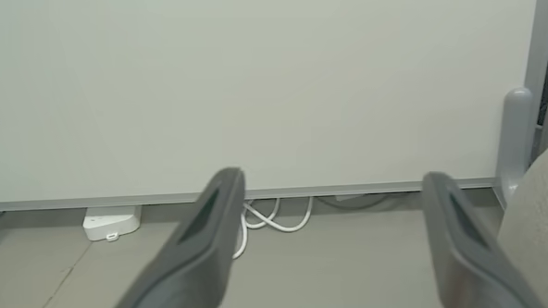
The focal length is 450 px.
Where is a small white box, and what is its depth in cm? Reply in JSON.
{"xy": [112, 222], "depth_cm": 82.5}
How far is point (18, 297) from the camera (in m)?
0.727
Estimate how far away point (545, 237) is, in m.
0.345
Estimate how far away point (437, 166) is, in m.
0.738
